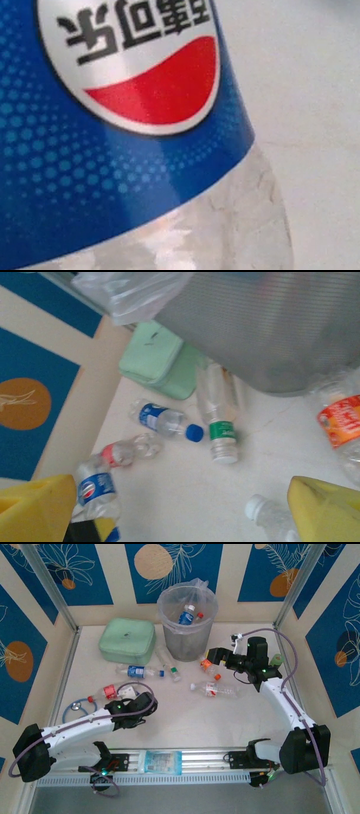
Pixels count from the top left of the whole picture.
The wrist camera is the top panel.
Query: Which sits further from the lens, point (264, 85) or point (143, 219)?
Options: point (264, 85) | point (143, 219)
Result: point (264, 85)
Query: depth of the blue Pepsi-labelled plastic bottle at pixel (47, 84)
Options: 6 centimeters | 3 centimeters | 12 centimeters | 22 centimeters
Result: 6 centimeters
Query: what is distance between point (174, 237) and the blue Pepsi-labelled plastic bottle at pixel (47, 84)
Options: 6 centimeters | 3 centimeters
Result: 3 centimeters
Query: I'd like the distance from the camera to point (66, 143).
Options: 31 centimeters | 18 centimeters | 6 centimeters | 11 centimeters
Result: 6 centimeters
